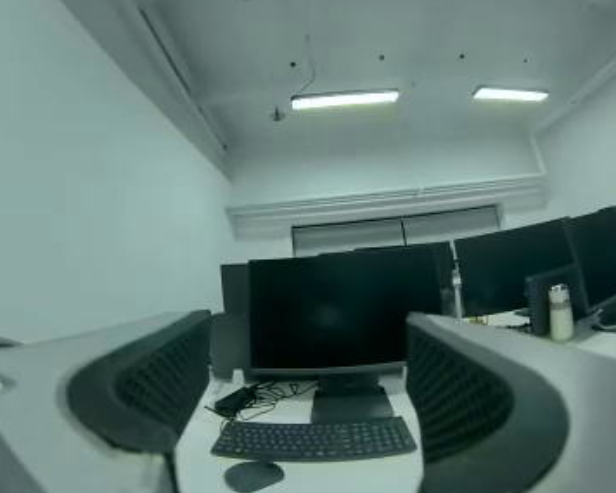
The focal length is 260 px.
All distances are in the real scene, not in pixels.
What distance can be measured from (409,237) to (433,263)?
3470 mm

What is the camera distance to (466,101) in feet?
10.12

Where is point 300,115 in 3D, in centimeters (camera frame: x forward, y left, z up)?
(333.3, 10.5, 182.6)

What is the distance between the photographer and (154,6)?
1548 mm

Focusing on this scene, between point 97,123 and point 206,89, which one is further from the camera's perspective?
point 206,89

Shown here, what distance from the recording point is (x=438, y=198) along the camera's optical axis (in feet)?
11.77

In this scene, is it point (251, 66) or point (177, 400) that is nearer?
point (177, 400)

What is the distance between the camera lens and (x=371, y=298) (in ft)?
2.34

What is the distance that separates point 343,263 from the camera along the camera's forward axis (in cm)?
73.2

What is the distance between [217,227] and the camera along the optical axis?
10.112ft

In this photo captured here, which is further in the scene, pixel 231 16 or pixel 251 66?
pixel 251 66

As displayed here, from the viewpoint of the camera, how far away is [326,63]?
8.250 feet

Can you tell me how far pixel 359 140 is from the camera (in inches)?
144.43

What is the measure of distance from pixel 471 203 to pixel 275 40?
360.2cm

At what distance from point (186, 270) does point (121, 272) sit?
2.751ft

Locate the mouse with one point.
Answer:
[255,476]

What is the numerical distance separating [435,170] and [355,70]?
1872 millimetres

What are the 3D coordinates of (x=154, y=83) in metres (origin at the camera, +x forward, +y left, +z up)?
(1.985, 1.515, 1.521)
